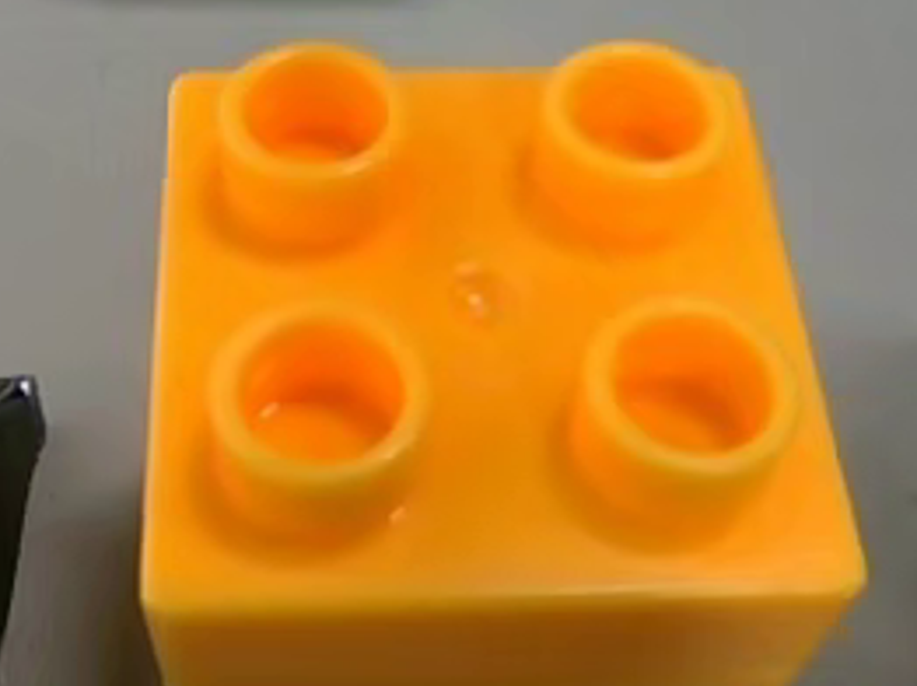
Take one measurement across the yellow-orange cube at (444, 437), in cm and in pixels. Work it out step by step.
Physical size ~ 3.4 cm
Endpoints: (147, 446), (829, 426)
Size in the image = sqrt((829 - 147)**2 + (446 - 426)**2) = 682 px
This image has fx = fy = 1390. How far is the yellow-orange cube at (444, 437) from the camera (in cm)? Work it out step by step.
Depth = focal length * physical size / size in the image = 1390 * 3.4 / 682 = 6.9 cm
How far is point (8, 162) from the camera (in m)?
0.120
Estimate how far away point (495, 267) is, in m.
0.074
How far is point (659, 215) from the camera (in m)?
0.074
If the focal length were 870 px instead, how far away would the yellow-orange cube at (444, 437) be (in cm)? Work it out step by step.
Depth = focal length * physical size / size in the image = 870 * 3.4 / 682 = 4.3 cm
